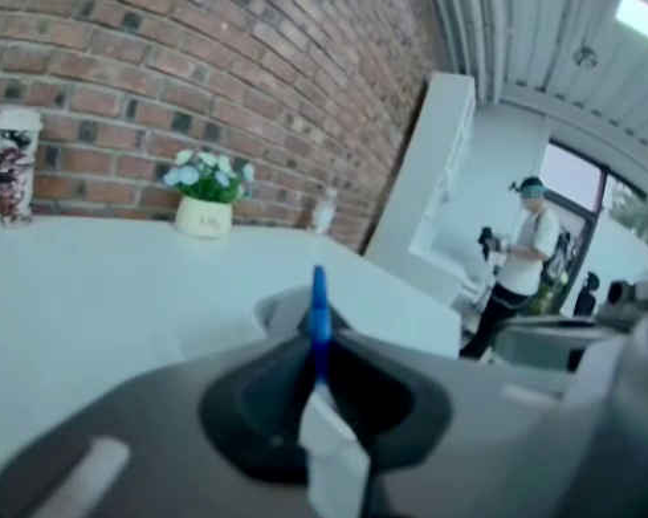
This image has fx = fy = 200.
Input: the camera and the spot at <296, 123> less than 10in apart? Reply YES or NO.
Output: NO
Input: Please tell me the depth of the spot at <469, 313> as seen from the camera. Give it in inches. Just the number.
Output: 73.3
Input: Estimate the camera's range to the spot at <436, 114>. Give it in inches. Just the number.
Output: 35.5
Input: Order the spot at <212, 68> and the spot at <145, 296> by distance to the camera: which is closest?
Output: spot at <145, 296>
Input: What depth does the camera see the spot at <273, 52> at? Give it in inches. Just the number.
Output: 13.6
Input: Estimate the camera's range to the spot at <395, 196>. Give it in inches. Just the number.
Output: 44.0
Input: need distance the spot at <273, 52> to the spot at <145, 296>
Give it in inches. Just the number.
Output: 23.8
